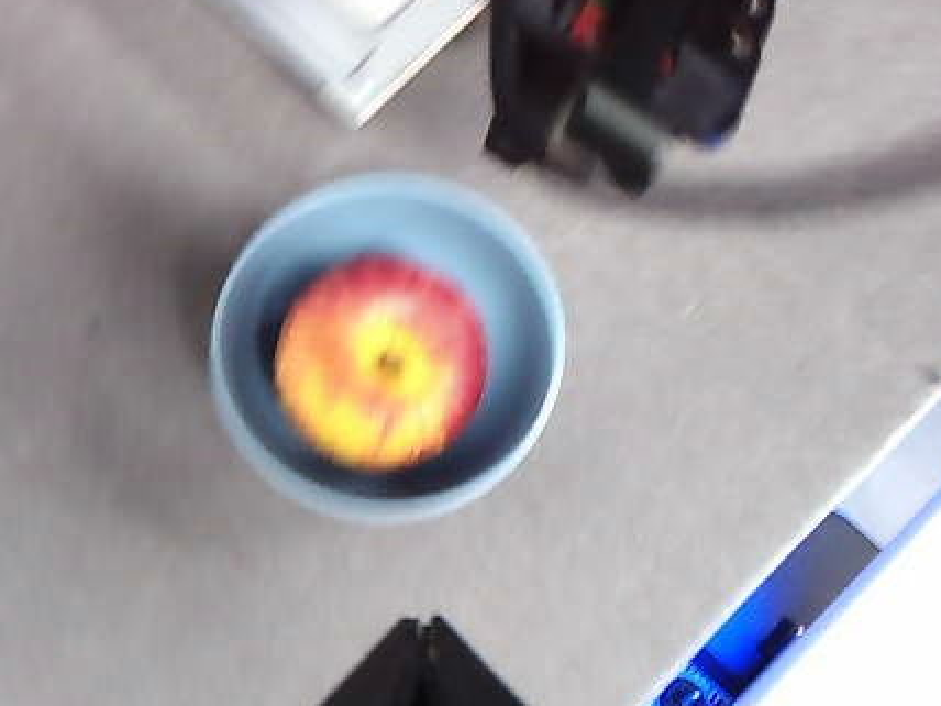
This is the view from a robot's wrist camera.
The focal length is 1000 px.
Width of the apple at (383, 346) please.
7.2 centimetres.
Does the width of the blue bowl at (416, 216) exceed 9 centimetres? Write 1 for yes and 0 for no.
1
